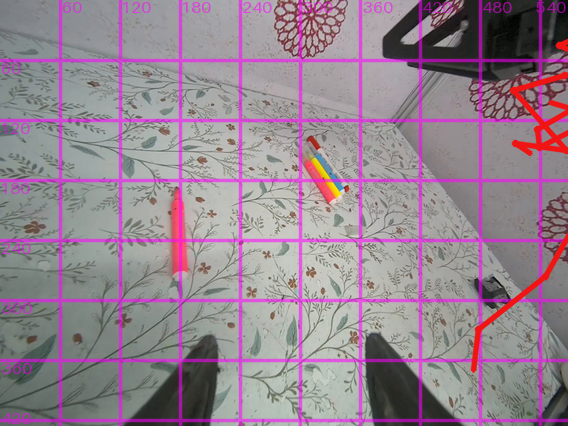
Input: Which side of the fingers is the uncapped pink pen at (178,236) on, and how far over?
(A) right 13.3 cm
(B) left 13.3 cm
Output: B
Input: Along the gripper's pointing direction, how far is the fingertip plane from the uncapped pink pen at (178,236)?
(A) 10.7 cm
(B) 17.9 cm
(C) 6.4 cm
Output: B
